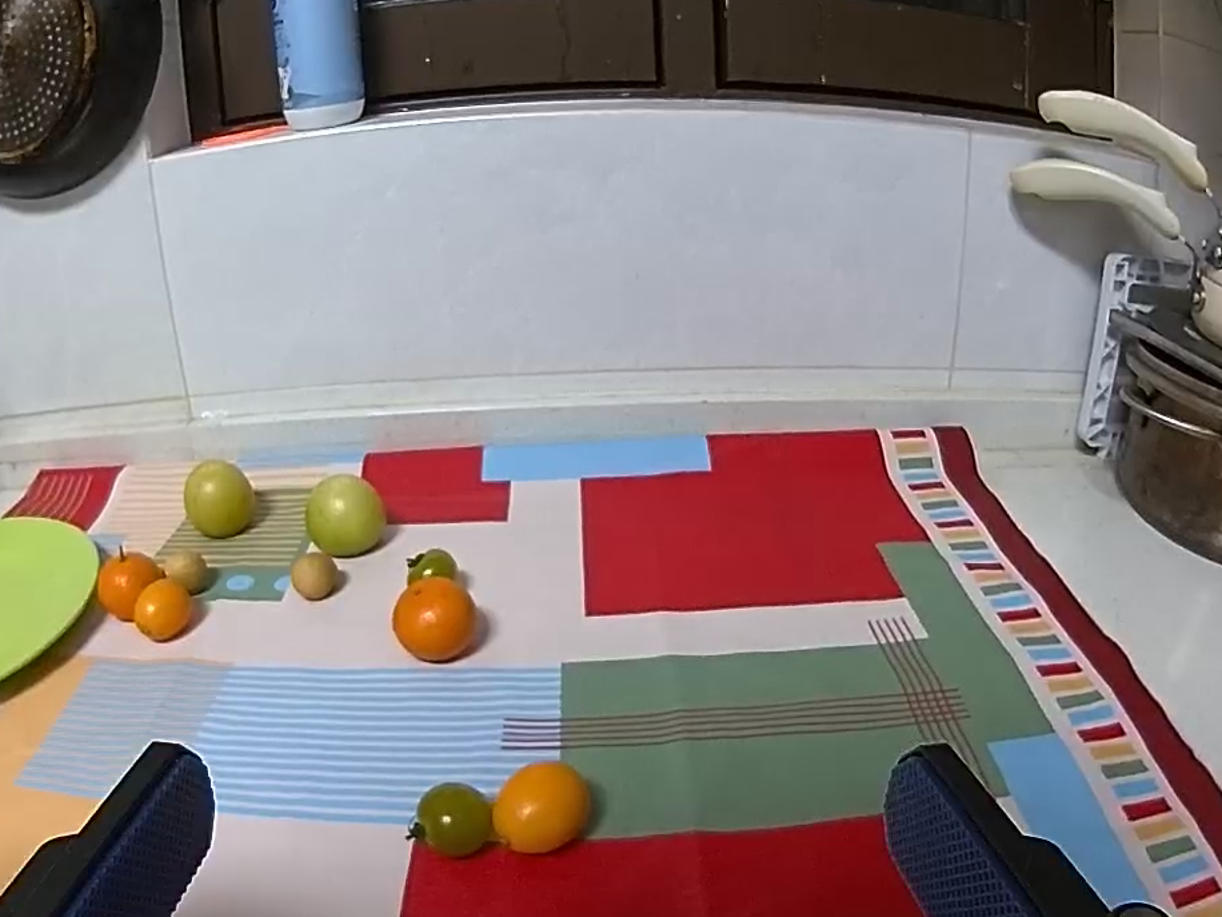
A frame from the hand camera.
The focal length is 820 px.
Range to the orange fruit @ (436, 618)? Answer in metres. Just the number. 0.379
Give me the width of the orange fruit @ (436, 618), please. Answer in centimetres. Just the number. 4.0
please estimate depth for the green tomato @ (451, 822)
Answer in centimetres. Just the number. 27.8
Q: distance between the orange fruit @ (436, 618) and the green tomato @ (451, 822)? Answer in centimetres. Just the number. 11.9
